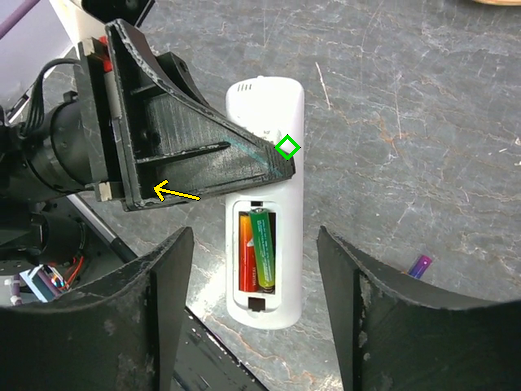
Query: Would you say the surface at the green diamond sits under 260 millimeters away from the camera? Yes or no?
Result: Yes
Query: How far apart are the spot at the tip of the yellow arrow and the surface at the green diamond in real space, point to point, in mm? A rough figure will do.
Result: Around 74 millimeters
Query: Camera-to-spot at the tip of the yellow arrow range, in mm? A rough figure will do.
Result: Around 171 millimeters
